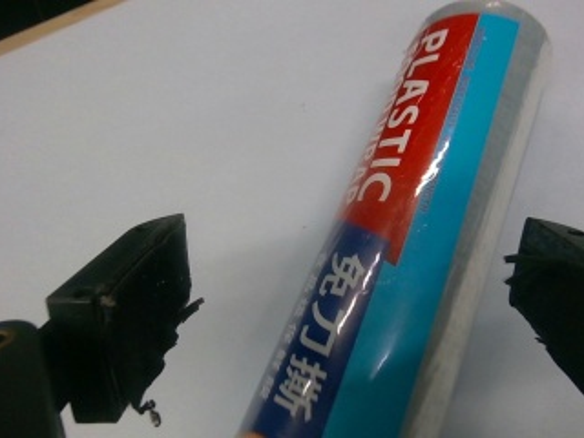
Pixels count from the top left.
depth reading for point (28, 287):
24.2 cm
point (53, 250) depth (from camera):
24.9 cm
farther from viewpoint point (46, 44) vs point (119, 312):
point (46, 44)
point (70, 316) z distance from camera:
6.3 cm
less depth (point (145, 177) vs point (539, 409)):
point (539, 409)
Euclidean distance point (145, 177) to point (119, 312):
20.0 cm
